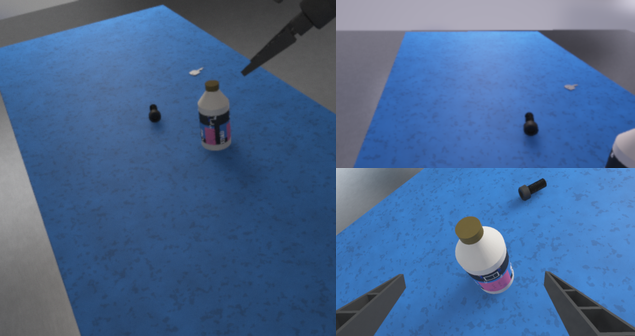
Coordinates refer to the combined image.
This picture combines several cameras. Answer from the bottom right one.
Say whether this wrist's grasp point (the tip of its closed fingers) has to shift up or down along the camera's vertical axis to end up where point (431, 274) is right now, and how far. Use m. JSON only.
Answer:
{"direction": "down", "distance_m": 0.025}

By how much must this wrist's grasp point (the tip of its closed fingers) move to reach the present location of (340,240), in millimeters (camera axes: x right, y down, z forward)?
(-382, -52, 349)

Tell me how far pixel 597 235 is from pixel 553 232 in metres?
0.072

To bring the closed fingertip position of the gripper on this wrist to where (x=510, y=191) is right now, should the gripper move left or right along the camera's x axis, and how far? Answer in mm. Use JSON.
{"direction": "right", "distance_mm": 66}

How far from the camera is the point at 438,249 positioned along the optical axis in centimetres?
38.7

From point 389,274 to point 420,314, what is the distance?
128mm

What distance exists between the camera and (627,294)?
0.854 ft

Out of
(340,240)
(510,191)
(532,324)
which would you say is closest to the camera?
(532,324)

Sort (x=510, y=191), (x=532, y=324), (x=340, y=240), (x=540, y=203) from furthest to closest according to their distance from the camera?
1. (x=340, y=240)
2. (x=510, y=191)
3. (x=540, y=203)
4. (x=532, y=324)

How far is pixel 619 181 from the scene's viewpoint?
354mm

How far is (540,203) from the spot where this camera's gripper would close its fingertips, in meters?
0.298

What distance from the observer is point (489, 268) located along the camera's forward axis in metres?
0.222

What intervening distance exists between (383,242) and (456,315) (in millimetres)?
274

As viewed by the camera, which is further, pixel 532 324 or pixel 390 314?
pixel 390 314

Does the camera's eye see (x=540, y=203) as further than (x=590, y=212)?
Yes

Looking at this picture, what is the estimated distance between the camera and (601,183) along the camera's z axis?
1.189ft

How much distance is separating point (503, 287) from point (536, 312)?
0.062m

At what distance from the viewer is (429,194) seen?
48.3cm

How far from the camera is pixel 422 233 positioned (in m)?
0.421

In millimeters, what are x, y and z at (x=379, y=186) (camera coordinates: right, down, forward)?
(-1382, -853, 2338)

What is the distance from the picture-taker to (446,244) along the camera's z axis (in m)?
0.388

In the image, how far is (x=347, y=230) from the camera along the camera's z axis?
0.499 m

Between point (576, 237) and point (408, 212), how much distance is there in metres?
0.403

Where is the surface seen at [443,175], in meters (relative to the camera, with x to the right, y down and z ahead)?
(-0.117, -0.215, 0.507)

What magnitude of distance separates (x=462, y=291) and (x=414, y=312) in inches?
3.88

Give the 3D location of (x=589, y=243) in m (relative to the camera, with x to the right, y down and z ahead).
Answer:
(0.179, -0.015, 0.310)
